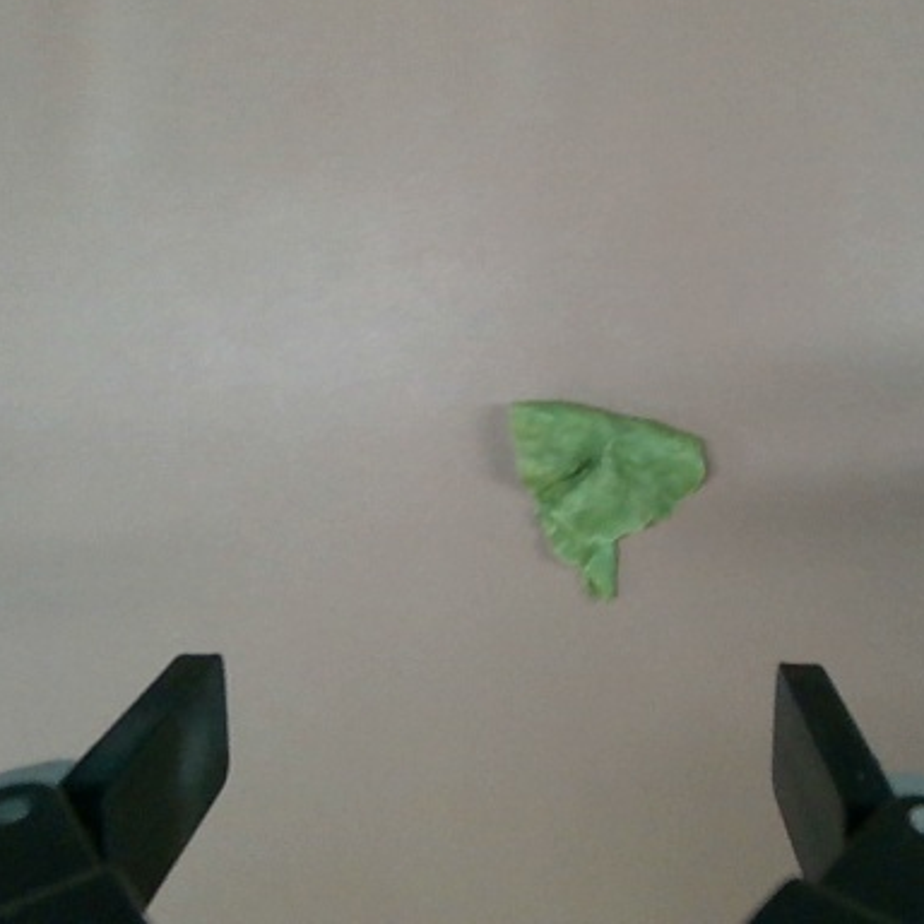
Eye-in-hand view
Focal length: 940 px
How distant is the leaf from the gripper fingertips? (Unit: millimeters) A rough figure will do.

361mm

